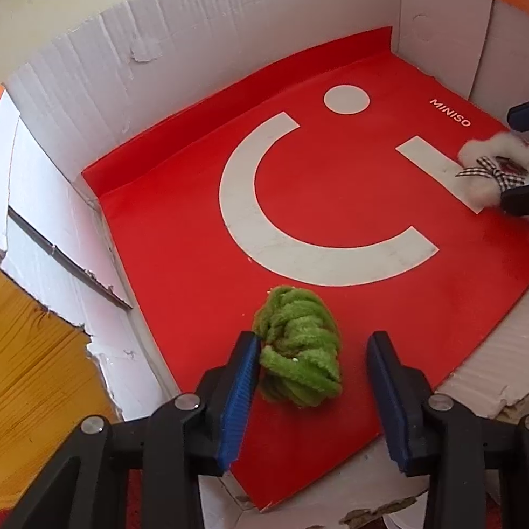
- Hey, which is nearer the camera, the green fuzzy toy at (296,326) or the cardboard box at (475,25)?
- the green fuzzy toy
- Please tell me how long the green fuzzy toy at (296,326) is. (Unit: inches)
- approximately 1.7 inches
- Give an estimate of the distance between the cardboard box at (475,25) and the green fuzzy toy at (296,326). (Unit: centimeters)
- approximately 22.4 centimeters
